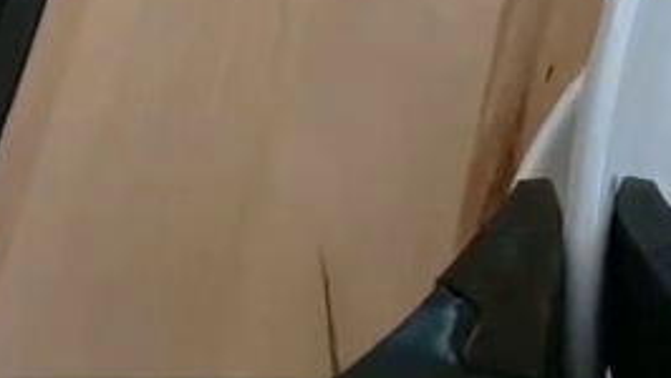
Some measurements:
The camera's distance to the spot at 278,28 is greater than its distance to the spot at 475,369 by 0.125 m.
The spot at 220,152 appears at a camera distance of 0.184 m.
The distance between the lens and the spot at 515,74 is 0.190 m.
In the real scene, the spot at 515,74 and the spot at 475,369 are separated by 0.139 m, point to point.
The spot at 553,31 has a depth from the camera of 0.192 m.
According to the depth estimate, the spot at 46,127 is 0.182 m from the camera.
